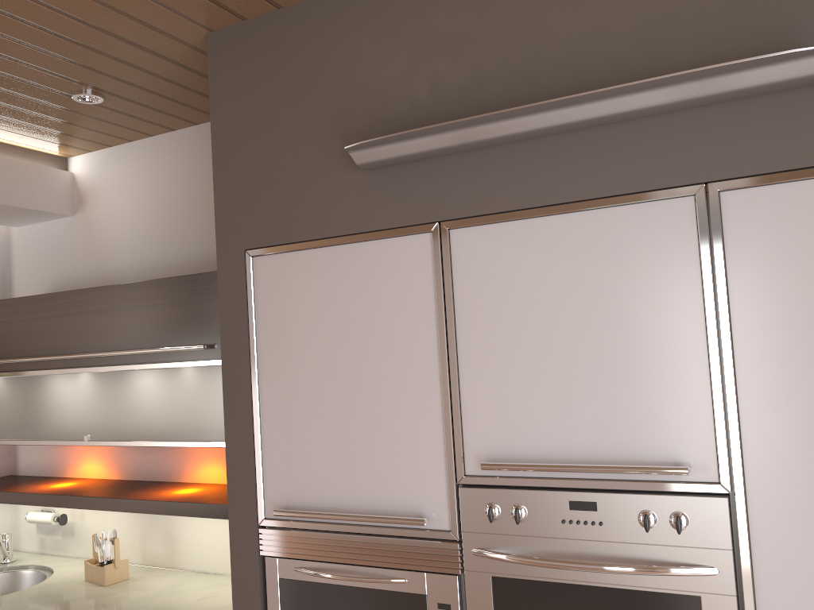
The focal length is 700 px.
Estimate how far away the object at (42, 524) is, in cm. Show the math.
Edge pixels: (25, 518), (59, 518)
Physical size ≈ 15.0 cm
Apparent size = 59 - 25 = 34 px
Distance from the camera = focal length × physical size / apparent size = 700 × 15.0 / 34 = 308.8 cm
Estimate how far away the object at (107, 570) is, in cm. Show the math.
Edge pixels: (96, 534), (96, 584)
Physical size ≈ 19.6 cm
Apparent size = 584 - 534 = 50 px
Distance from the camera = focal length × physical size / apparent size = 700 × 19.6 / 50 = 274.4 cm
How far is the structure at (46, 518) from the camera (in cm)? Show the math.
Edge pixels: (25, 516), (67, 519)
Physical size ≈ 18.7 cm
Apparent size = √((67 - 25)² + (519 - 516)²) = 42 px
Distance from the camera = focal length × physical size / apparent size = 700 × 18.7 / 42 = 311.7 cm
